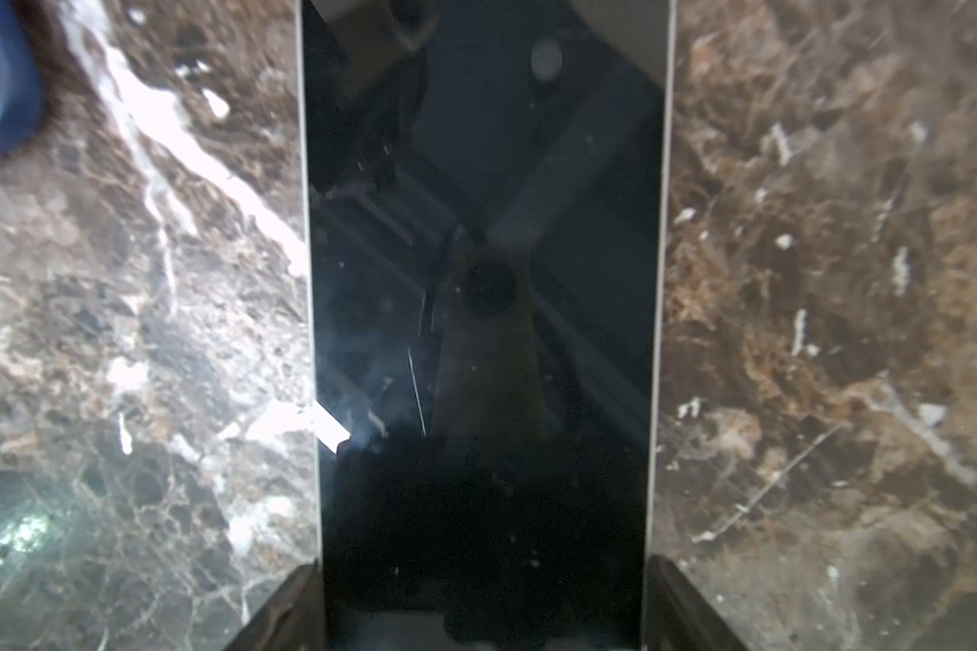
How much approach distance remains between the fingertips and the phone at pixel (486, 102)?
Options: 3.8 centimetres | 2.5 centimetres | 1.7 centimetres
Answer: 3.8 centimetres
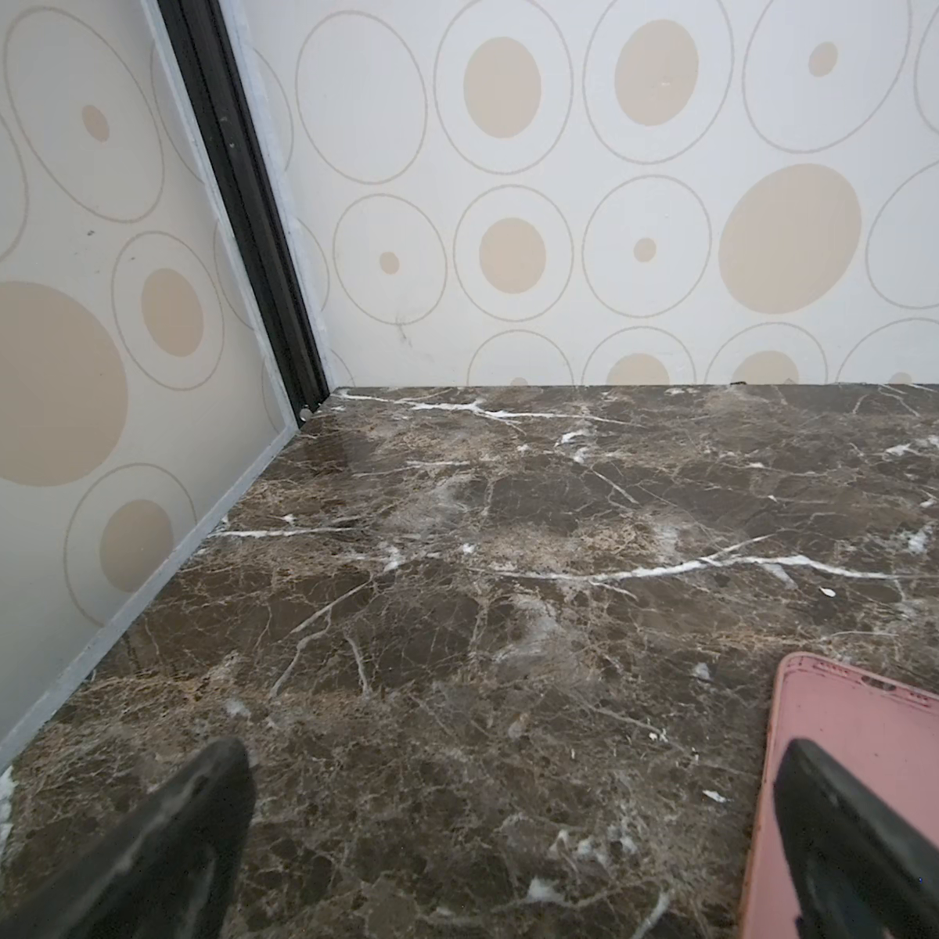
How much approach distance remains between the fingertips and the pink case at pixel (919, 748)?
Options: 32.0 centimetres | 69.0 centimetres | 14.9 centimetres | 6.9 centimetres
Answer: 6.9 centimetres
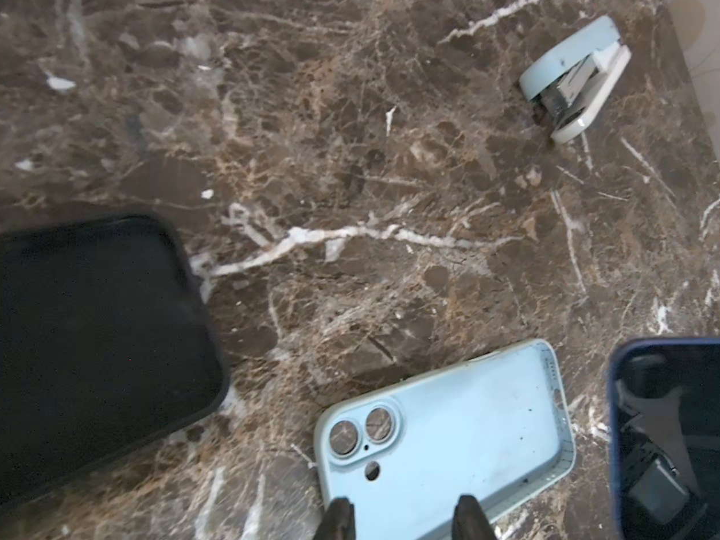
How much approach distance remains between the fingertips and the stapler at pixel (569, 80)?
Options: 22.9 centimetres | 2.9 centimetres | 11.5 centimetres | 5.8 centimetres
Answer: 22.9 centimetres
